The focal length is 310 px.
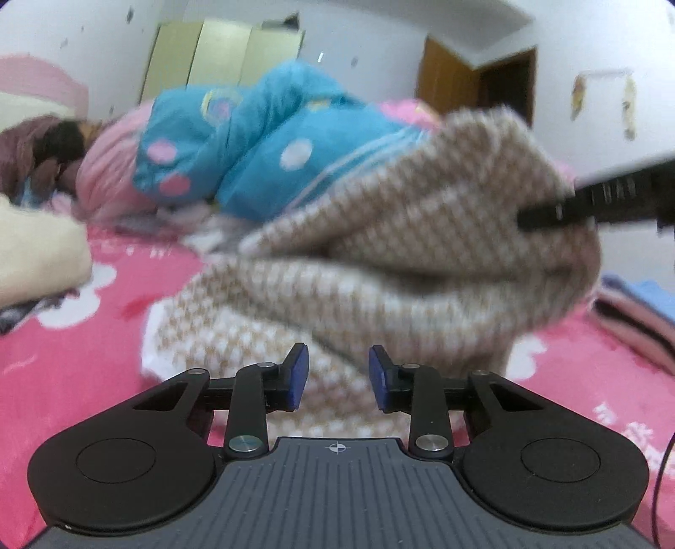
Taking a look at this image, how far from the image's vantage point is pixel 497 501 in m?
0.04

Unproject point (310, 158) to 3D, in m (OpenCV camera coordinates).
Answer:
(-0.048, -0.192, 0.489)

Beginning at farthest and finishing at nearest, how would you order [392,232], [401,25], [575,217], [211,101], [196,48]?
[401,25], [196,48], [211,101], [392,232], [575,217]

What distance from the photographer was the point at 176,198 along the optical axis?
0.54 meters

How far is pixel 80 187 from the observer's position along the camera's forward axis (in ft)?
1.82

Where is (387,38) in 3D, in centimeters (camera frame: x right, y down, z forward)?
(38.9, -197.2, 205.8)

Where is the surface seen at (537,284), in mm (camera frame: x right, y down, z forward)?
(127, 5, 176)

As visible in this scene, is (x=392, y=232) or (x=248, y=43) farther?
(x=248, y=43)

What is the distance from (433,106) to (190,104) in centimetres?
215.9

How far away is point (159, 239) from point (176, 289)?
0.27 metres

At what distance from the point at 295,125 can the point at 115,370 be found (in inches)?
19.75

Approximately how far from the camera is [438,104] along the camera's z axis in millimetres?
2169

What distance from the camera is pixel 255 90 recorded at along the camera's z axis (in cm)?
55.2

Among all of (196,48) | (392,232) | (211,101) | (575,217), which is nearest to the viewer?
(575,217)

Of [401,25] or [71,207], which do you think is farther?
[401,25]

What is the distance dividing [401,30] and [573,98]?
1.53 metres

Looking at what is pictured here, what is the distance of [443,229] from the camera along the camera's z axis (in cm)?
19.8

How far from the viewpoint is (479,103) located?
2.31m

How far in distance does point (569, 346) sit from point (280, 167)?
56.6 centimetres

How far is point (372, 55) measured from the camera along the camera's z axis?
211.0 cm

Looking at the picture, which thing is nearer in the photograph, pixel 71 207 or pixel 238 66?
pixel 71 207

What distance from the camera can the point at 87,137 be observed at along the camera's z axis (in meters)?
0.60

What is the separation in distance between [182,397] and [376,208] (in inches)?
6.82
